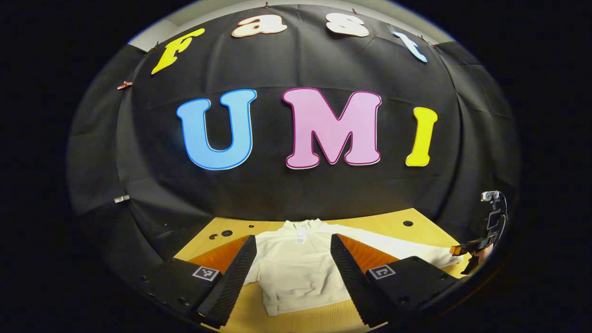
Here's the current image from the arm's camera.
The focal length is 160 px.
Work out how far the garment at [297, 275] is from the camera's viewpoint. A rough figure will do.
13 inches.
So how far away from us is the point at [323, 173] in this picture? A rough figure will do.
21 inches.
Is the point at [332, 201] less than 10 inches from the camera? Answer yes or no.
No.
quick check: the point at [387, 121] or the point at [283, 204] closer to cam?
The point at [387, 121].
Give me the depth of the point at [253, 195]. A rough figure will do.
24 inches.
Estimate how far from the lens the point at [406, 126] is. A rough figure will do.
18 inches.
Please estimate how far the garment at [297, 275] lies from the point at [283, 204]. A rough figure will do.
13 inches.
